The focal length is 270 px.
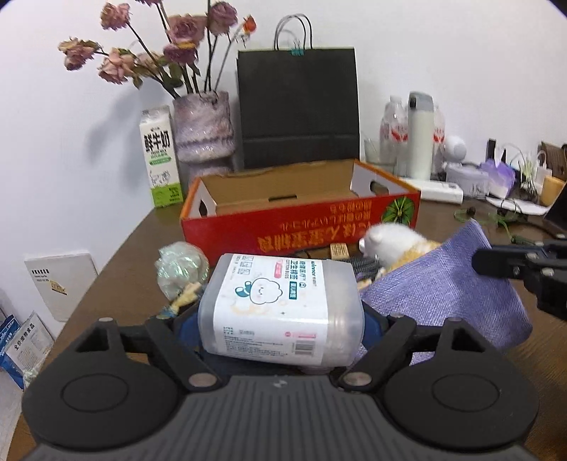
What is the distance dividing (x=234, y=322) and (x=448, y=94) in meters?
0.851

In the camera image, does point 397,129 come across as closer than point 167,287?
No

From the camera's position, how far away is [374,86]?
0.585 m

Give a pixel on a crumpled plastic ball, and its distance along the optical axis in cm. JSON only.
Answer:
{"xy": [181, 266], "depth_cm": 26.1}

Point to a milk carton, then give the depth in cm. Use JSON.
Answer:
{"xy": [160, 156], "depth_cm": 53.2}

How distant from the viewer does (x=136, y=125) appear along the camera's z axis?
583 millimetres

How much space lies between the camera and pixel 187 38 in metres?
0.342

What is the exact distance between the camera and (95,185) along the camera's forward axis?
0.639 metres

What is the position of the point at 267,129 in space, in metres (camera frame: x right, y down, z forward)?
(-0.028, -0.225, 0.521)

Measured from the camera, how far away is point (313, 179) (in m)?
0.539

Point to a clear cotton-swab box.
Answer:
(284, 305)

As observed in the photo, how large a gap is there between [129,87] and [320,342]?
0.744m

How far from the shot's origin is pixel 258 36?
20.01 inches

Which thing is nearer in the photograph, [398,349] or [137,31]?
[398,349]

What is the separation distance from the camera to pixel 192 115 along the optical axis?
477mm

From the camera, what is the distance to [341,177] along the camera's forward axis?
54.9 centimetres

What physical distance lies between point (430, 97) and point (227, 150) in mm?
478

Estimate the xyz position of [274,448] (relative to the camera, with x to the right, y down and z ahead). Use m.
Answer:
(-0.001, 0.039, 0.038)

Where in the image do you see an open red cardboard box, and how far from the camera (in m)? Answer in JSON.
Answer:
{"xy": [301, 220], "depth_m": 0.321}

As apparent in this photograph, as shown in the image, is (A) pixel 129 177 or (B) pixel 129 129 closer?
(B) pixel 129 129

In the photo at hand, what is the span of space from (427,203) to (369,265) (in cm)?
33.3

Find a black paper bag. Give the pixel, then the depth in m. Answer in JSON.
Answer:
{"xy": [298, 110], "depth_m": 0.511}
